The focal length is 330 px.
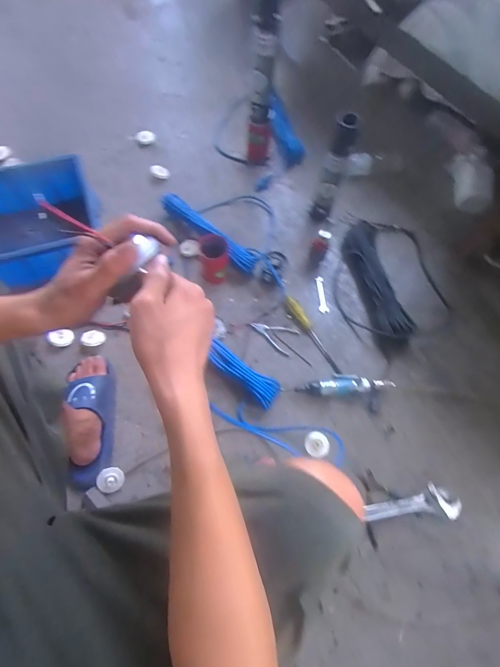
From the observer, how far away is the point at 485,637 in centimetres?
68.1

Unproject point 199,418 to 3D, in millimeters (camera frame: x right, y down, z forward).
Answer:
(-40, 68, 266)

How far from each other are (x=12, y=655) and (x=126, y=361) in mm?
625

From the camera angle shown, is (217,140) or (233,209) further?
(217,140)

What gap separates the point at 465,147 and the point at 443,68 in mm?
309

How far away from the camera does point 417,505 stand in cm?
74.8

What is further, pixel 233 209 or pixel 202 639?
pixel 233 209

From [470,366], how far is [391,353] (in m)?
0.206

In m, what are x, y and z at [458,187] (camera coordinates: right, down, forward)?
(0.704, -0.494, 1.124)

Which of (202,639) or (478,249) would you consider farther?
(478,249)

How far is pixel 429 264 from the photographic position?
40.58 inches

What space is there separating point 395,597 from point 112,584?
642 millimetres

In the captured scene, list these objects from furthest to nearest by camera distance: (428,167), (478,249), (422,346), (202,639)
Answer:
(428,167) > (478,249) > (422,346) > (202,639)

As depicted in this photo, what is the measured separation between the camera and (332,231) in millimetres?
1042

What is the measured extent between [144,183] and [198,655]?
47.71 inches

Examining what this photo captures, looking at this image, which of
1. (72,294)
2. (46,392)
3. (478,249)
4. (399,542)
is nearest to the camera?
(72,294)

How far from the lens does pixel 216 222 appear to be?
1.055 metres

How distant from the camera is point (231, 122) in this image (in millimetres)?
1203

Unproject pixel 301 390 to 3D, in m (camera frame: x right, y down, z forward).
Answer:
(0.130, 0.142, 0.836)

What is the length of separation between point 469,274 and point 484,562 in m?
0.769

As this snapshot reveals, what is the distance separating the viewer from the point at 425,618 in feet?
2.240

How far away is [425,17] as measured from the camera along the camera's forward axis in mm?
1121

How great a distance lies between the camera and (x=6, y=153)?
1110mm
